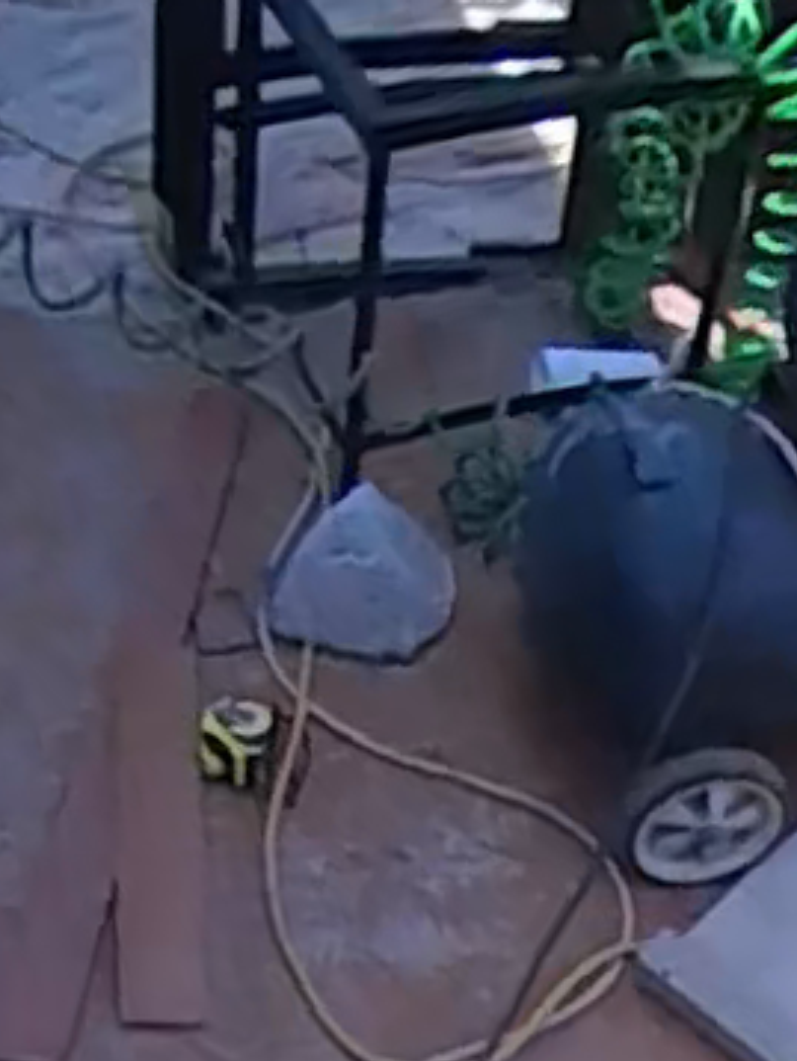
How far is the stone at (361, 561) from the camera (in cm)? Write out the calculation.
Edges: (388, 497), (278, 637)
Actual size ~ 16.7 cm
Apparent size = sqrt((388 - 278)**2 + (637 - 497)**2) = 178 px
Focal length ~ 1790 px
Depth = focal length * actual size / apparent size = 1790 * 16.7 / 178 = 167.9 cm
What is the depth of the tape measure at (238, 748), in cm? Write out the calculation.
Edges: (238, 696), (238, 788)
Actual size ~ 8.0 cm
Apparent size = 788 - 696 = 92 px
Depth = focal length * actual size / apparent size = 1790 * 8.0 / 92 = 155.7 cm
